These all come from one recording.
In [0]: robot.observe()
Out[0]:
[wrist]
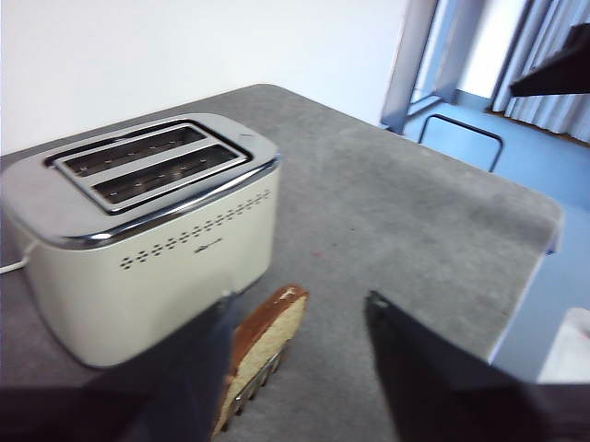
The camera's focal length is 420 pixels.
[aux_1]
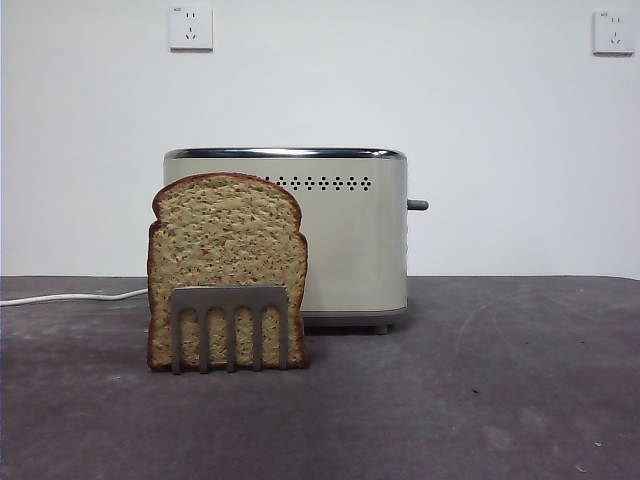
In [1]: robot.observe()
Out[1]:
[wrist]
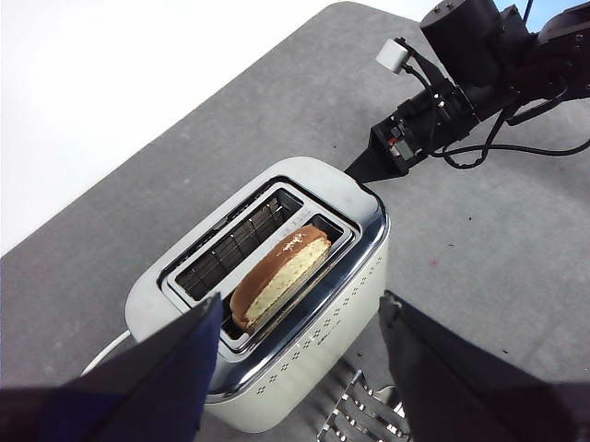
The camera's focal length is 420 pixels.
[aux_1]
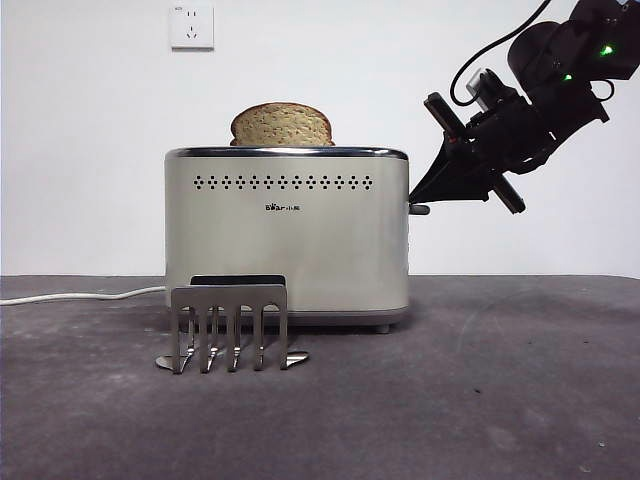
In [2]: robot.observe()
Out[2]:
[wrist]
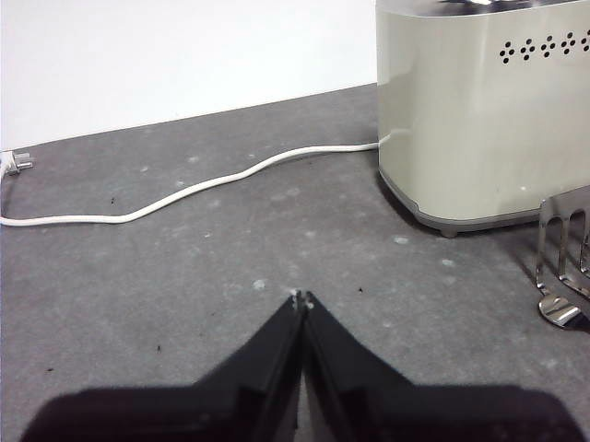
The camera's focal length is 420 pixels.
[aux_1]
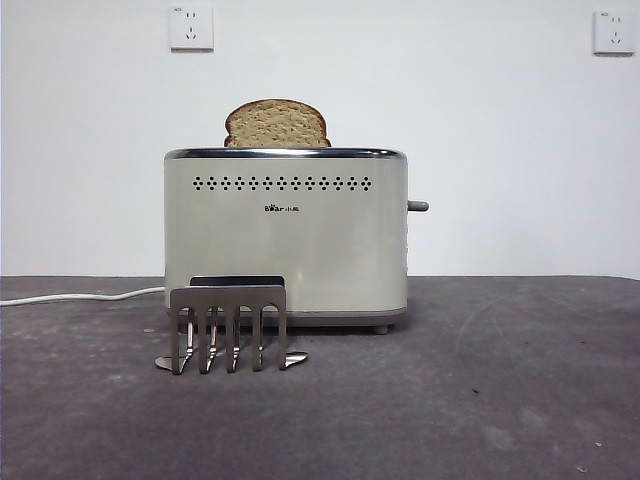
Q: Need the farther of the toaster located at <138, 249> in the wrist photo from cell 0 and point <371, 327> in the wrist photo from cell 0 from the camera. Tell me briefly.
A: The toaster located at <138, 249> in the wrist photo from cell 0 is farther.
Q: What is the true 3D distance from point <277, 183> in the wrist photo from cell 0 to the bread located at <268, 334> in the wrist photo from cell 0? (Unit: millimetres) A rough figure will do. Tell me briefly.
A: Looks like 181 mm.
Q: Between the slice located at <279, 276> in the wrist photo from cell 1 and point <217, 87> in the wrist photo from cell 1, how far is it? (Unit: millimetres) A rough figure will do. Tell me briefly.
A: About 613 mm apart.
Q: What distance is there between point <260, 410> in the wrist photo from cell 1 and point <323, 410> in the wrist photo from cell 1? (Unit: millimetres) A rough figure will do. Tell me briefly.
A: Estimated: 112 mm.
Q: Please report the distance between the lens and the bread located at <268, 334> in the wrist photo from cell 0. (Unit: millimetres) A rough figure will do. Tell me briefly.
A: That's 324 mm.
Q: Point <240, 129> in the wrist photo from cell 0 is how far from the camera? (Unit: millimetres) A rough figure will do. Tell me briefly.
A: 481 mm.
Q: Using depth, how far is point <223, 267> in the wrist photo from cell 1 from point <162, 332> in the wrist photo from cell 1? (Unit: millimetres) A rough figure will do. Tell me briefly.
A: Somewhere around 333 mm.
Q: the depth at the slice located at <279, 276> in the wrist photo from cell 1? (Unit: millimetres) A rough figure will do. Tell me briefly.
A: It's about 329 mm away.
